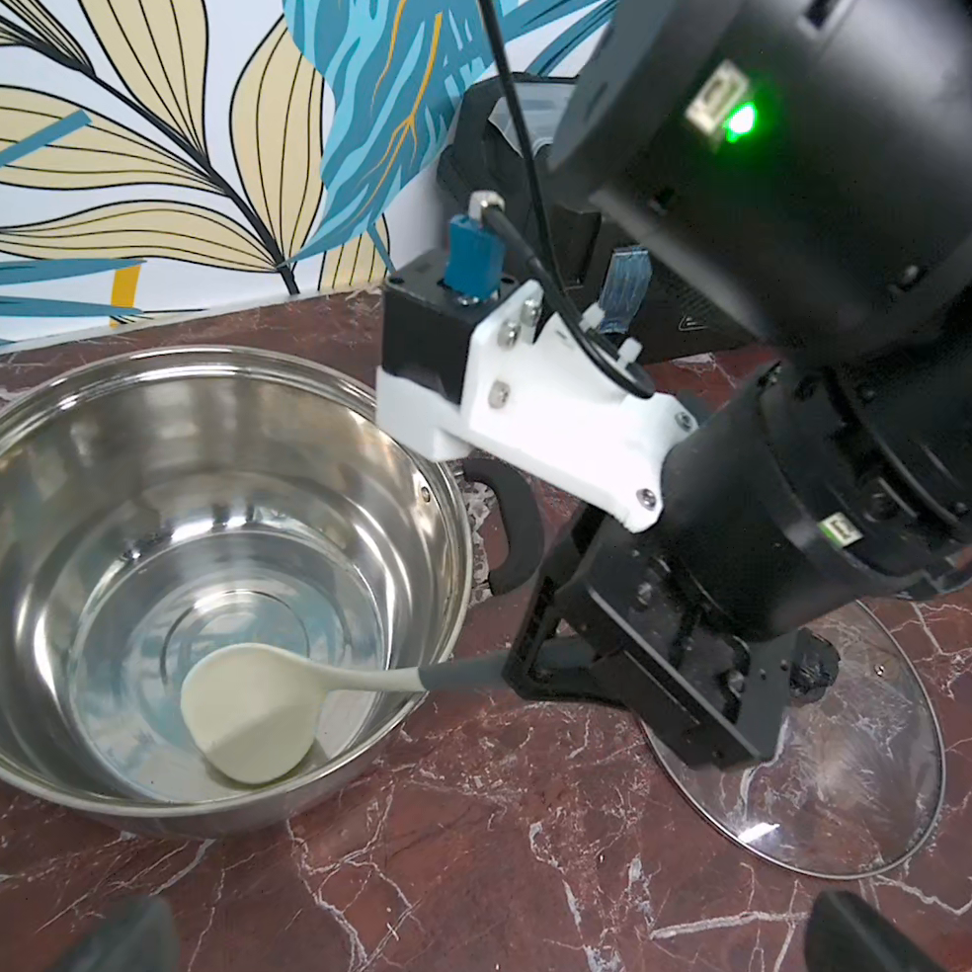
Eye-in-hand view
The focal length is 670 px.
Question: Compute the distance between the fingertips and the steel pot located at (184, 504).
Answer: I estimate 39.1 cm.

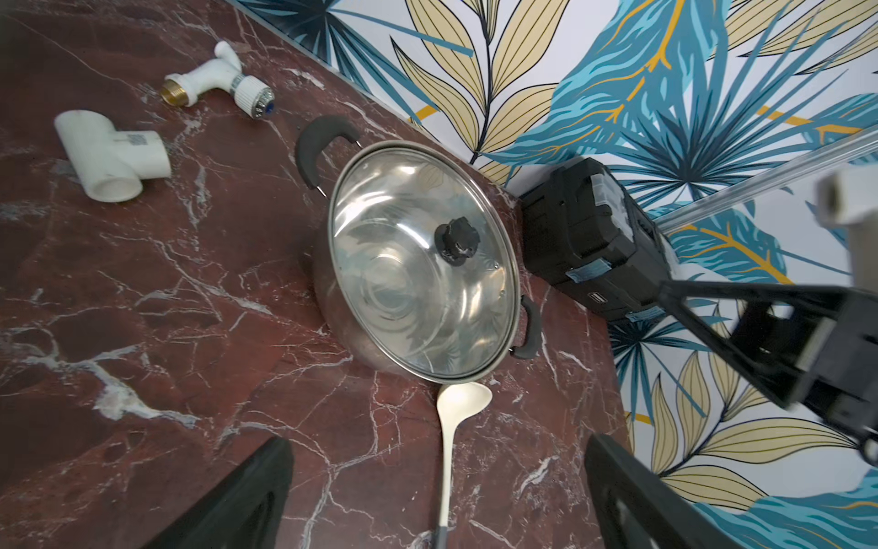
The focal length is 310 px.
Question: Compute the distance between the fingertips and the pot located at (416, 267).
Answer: I estimate 37.3 cm.

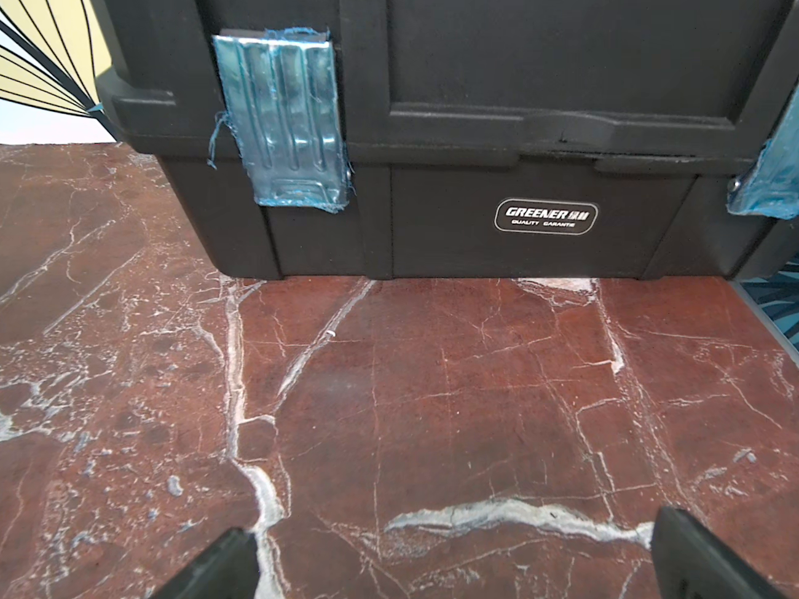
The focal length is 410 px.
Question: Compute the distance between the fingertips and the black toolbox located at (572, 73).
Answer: I estimate 17.5 cm.

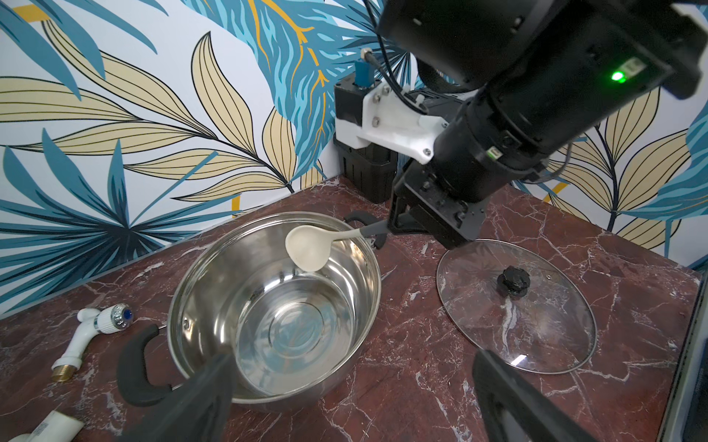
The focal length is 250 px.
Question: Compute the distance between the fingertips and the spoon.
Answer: I estimate 32.5 cm.

